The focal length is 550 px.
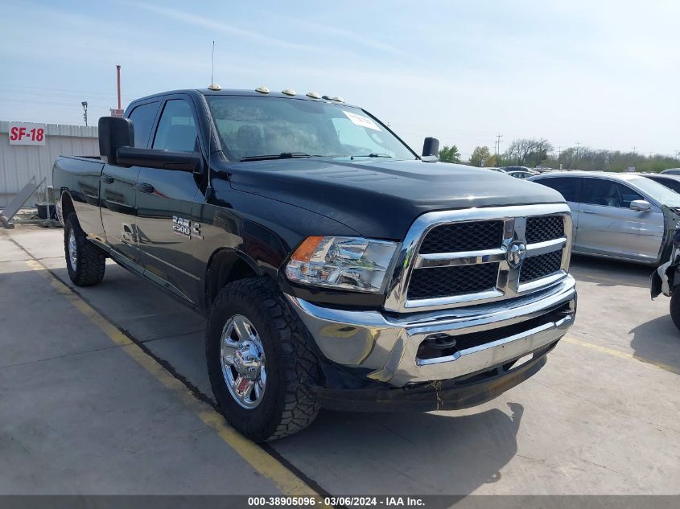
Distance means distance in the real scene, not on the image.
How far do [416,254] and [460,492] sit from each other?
3.99 feet

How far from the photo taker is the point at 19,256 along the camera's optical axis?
27.5ft

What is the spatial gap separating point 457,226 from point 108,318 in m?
3.86

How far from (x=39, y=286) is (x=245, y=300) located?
4.69 m

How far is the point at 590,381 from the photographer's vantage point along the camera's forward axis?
13.6ft

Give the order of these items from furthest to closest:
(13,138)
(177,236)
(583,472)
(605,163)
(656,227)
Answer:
(605,163) > (13,138) > (656,227) > (177,236) > (583,472)

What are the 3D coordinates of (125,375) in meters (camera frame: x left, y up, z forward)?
(1.53, -0.86, 3.94)

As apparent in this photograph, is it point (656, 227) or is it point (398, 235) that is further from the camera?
point (656, 227)

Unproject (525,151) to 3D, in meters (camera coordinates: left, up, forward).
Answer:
(-25.28, 14.01, 75.25)

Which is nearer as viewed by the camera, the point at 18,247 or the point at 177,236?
the point at 177,236

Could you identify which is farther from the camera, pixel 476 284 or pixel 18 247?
pixel 18 247

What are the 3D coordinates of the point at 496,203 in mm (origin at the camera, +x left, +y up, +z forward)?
(-781, 258, 2768)

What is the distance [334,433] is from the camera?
3225 mm

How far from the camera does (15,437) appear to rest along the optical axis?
3064 millimetres

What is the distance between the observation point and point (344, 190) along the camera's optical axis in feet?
8.90

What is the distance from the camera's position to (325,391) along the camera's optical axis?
8.54ft

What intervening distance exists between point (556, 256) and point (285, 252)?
1672 millimetres

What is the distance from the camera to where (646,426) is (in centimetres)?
348

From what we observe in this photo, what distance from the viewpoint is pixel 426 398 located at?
2.63 metres

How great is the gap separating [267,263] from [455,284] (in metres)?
0.94

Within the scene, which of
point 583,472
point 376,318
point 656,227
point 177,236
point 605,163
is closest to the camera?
point 376,318

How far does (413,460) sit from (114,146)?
260 cm

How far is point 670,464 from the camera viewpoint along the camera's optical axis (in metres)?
3.05
